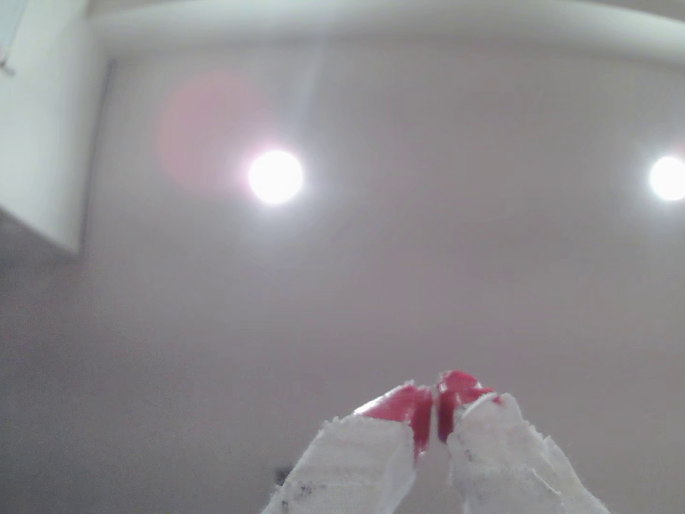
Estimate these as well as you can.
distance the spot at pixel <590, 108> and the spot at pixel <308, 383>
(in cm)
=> 84.1
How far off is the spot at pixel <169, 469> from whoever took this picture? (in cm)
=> 109.4
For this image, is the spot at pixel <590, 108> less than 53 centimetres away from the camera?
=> nope
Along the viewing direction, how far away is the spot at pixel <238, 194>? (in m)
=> 1.180
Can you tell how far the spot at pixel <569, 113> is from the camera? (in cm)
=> 116.8
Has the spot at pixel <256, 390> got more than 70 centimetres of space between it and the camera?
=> yep
